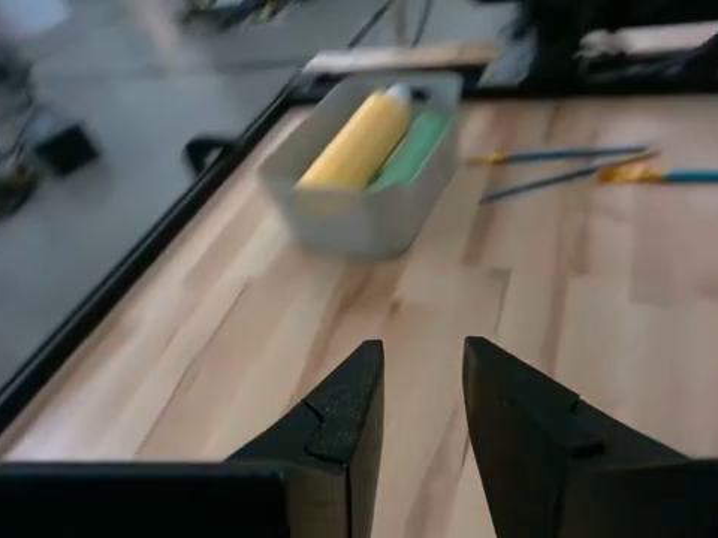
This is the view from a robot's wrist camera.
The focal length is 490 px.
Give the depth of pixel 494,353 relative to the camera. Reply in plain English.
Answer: The camera is separated from pixel 494,353 by 9.5 centimetres.
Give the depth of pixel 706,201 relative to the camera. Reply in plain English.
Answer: The camera is separated from pixel 706,201 by 38.8 centimetres.
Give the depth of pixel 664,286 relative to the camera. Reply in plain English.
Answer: The camera is separated from pixel 664,286 by 34.0 centimetres.
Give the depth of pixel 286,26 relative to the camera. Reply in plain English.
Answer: The camera is separated from pixel 286,26 by 405.5 centimetres.
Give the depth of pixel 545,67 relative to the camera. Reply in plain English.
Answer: The camera is separated from pixel 545,67 by 55.5 centimetres.
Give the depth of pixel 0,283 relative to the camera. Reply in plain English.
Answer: The camera is separated from pixel 0,283 by 226.0 centimetres.
